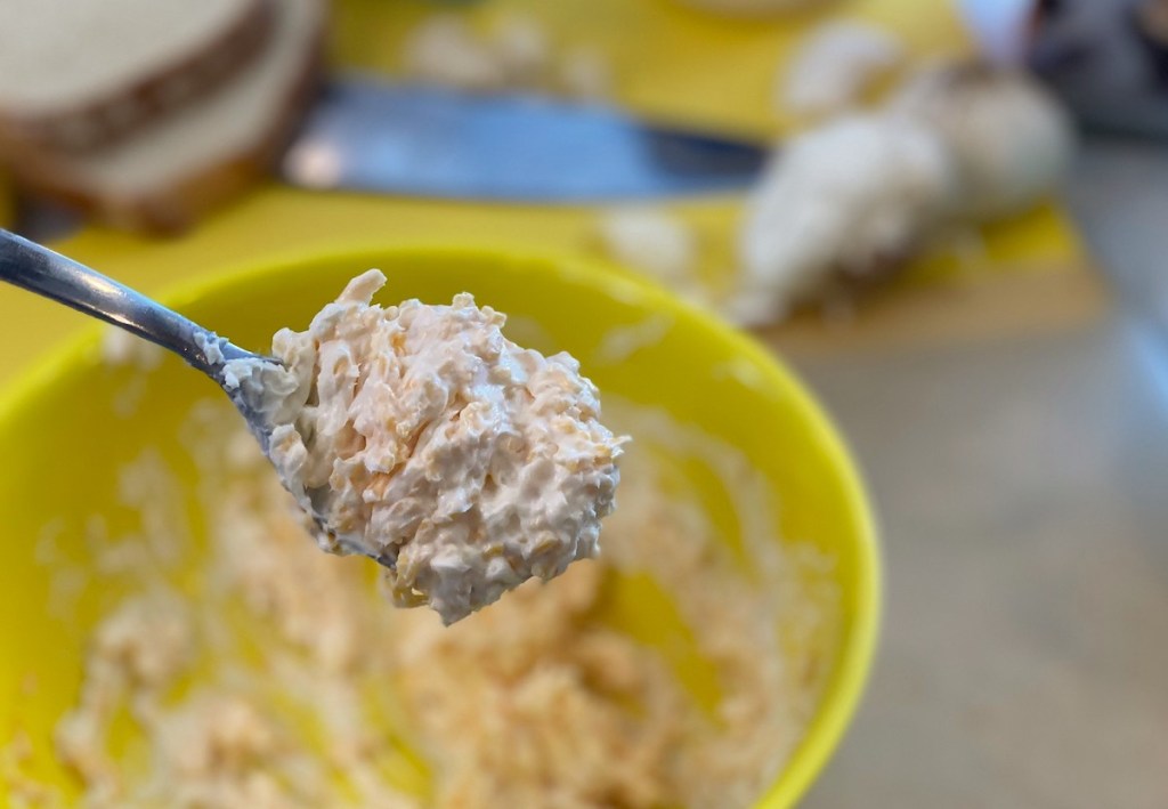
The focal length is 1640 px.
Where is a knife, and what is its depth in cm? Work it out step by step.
Pixel: (503, 150)
Edge pixels: (297, 136), (760, 163)
Size in pixels = sqrt((760 - 297)^2 + (163 - 136)^2) = 464 px
Actual size ≈ 13.0 cm
Depth = focal length * actual size / size in pixels = 1640 * 13.0 / 464 = 45.9 cm
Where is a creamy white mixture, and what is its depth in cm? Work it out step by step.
Pixel: (436, 445)
Edge pixels: (233, 362), (597, 540)
Size in pixels = sqrt((597 - 233)^2 + (540 - 362)^2) = 405 px
Actual size ≈ 7.3 cm
Depth = focal length * actual size / size in pixels = 1640 * 7.3 / 405 = 29.6 cm
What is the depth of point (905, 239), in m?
0.448
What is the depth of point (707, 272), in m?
0.457
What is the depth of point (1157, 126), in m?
0.495
